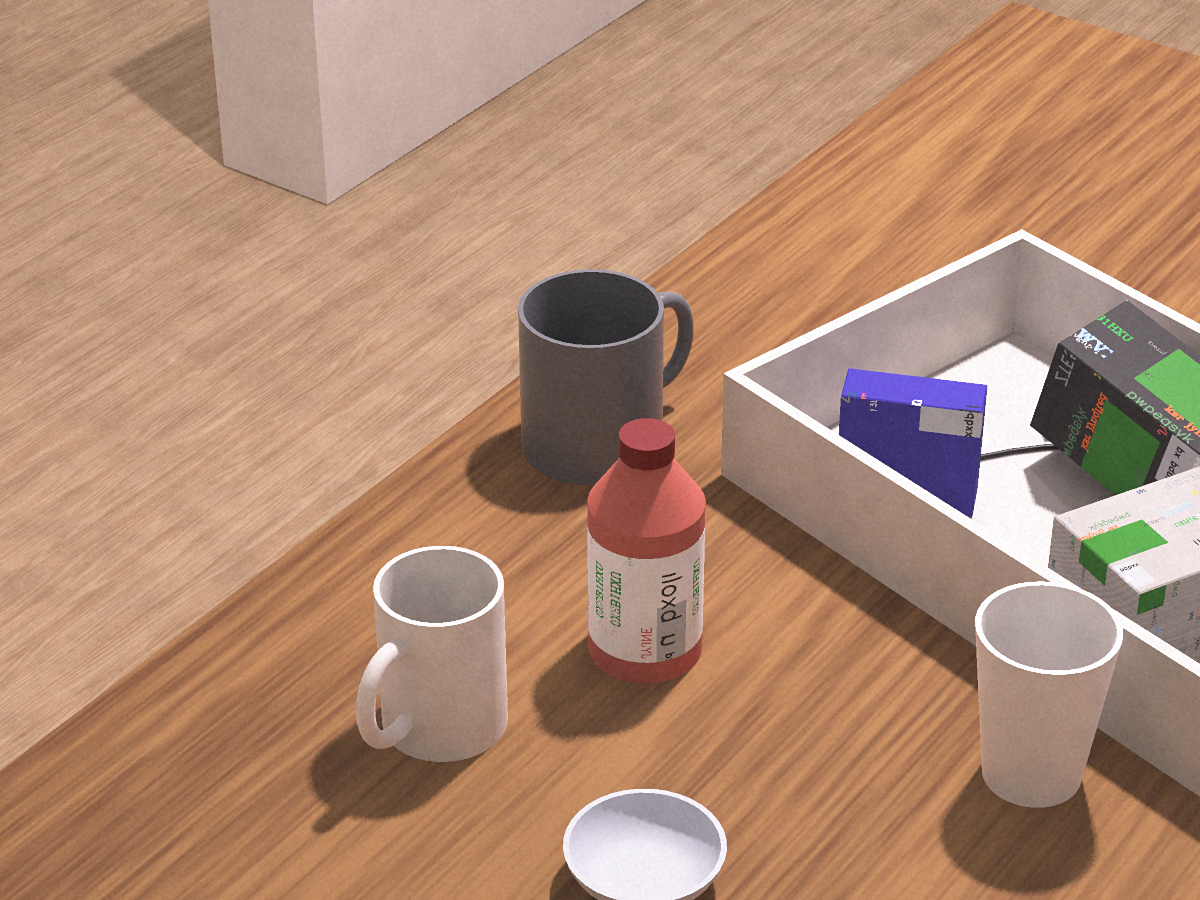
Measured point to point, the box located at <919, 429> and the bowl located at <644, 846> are 1.1 ft apart.
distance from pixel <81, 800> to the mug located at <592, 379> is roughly 1.3 ft
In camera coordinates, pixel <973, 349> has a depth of 5.8 ft.
